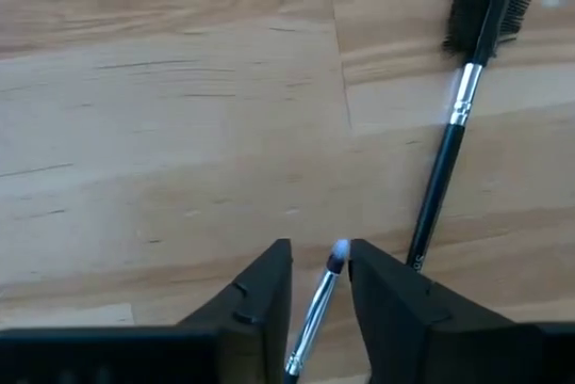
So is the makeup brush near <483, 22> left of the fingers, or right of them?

right

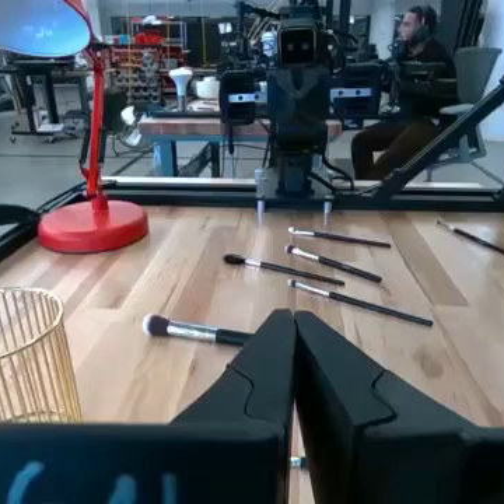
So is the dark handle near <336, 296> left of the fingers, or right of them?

right

